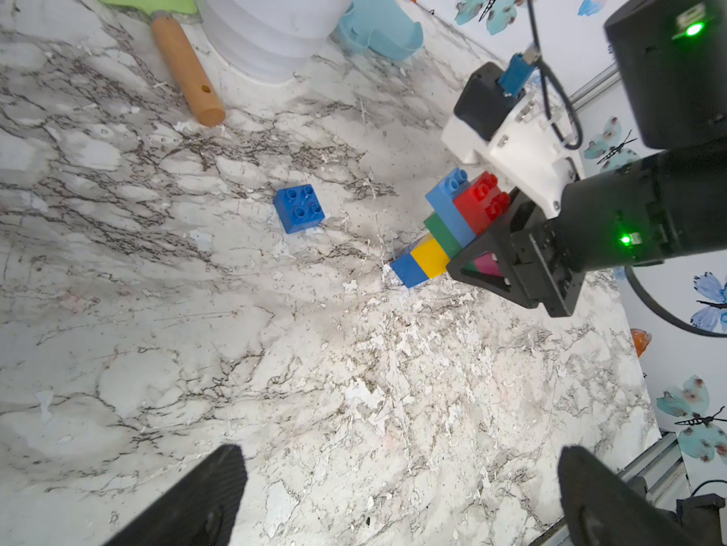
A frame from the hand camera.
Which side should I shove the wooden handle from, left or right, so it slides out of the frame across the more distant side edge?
left
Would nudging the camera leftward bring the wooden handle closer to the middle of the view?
yes
